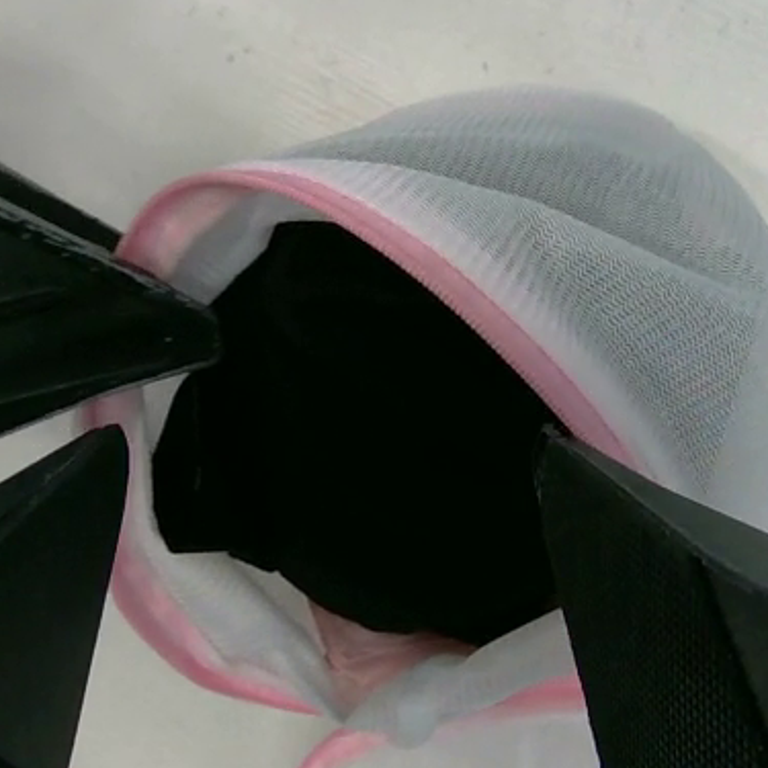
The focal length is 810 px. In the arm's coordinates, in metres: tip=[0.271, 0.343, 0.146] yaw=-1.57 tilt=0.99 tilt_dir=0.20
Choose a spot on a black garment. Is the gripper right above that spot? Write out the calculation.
Black garment: pixel (326, 490)
Where the gripper would land: (439, 413)
Error right in the picture ≈ -0.016 m
Error up in the picture ≈ -0.018 m
Picture right, in the arm's axes = (cos(yaw), sin(yaw)) = (cos(-1.57), sin(-1.57)) = (0.001, -1.000)
Picture up, in the arm's axes = (-sin(yaw), cos(yaw)) = (1.000, 0.001)
Move = error right × picture right + error up × picture up = -0.016 × (0.001, -1.000) + (-0.018) × (1.000, 0.001) = (-0.018, 0.016) m
Target = tip + move = (0.271, 0.343) + (-0.018, 0.016) = (0.253, 0.359) m
Length of the move = √((-0.018)² + 0.016²) = 0.024 m
Lined up (within 0.02 m)? 0.024 ≥ 0.02, so no
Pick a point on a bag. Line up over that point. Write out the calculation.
Bag: pixel (599, 295)
Where the gripper would land: (439, 413)
Error right in the picture ≈ 0.050 m
Error up in the picture ≈ 0.025 m
Picture right, in the arm's axes = (cos(yaw), sin(yaw)) = (cos(-1.57), sin(-1.57)) = (0.001, -1.000)
Picture up, in the arm's axes = (-sin(yaw), cos(yaw)) = (1.000, 0.001)
Move = error right × picture right + error up × picture up = 0.050 × (0.001, -1.000) + 0.025 × (1.000, 0.001) = (0.025, -0.050) m
Target = tip + move = (0.271, 0.343) + (0.025, -0.050) = (0.296, 0.293) m
Length of the move = √(0.025² + (-0.050)²) = 0.056 m
Lined up before the move (within 0.02 m)? 0.056 ≥ 0.02, so no
